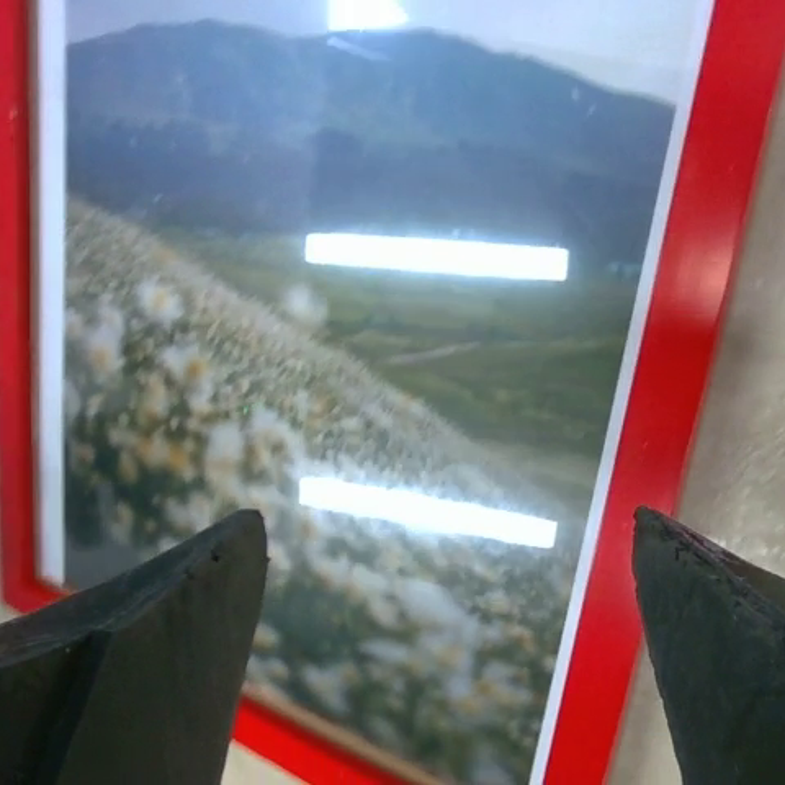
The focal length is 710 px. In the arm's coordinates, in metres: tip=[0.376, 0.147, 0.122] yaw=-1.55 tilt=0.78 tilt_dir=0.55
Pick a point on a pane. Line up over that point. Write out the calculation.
Pane: at (355, 197)
Spot straight below the gripper: (588, 437)
Offset right in the image: about -0.090 m
Offset up in the image: about 0.083 m
Image right, in the arm's axes = (cos(yaw), sin(yaw)) = (cos(-1.55), sin(-1.55)) = (0.021, -1.000)
Image up, in the arm's axes = (-sin(yaw), cos(yaw)) = (1.000, 0.021)
Move = offset right * image right + offset up * image up = -0.090 * (0.021, -1.000) + 0.083 * (1.000, 0.021) = (0.081, 0.092) m
New position = tip + move = (0.376, 0.147) + (0.081, 0.092) = (0.457, 0.239) m
Distance to move = sqrt(0.081^2 + 0.092^2) = 0.123 m
Lined up before the move (within 0.02 m)? 0.123 >= 0.02, so no
